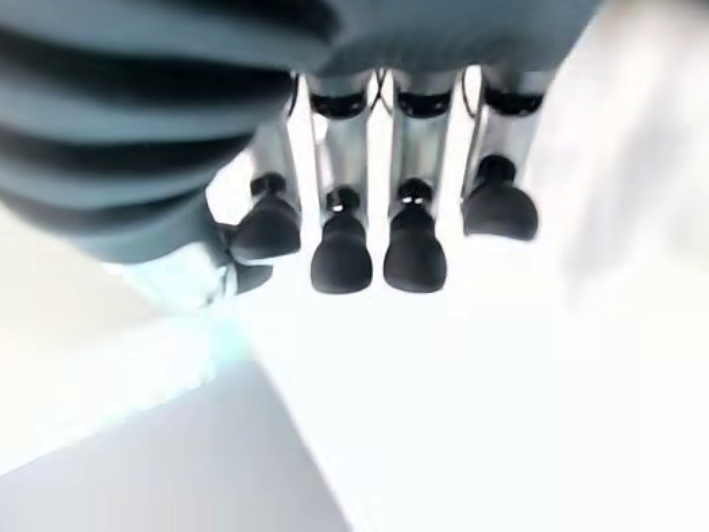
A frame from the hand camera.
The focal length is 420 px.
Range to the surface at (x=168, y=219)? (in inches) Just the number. 3.1
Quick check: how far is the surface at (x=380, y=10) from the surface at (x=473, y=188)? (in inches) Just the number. 2.2
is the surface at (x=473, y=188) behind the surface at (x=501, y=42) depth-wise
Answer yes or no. Yes.
